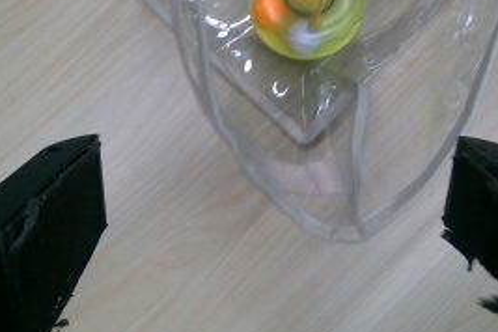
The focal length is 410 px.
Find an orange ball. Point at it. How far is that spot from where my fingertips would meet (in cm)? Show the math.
Where the fingertips would meet: at (273, 161), depth ≈ 11.4 cm
Orange ball: at (269, 8), depth ≈ 30.2 cm
Forward = object depth - fingertip depth = 30.2 - 11.4 = 18.8 cm
Right of the fingertips ≈ 1.3 cm
Down from the fingertips ≈ -10.2 cm
Distance = √(forward² + right² + down²) = √(18.8² + 1.3² + (-10.2)²) = 21.4 cm
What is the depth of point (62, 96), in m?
0.345
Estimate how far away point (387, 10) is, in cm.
34.7
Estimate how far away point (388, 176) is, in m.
0.323
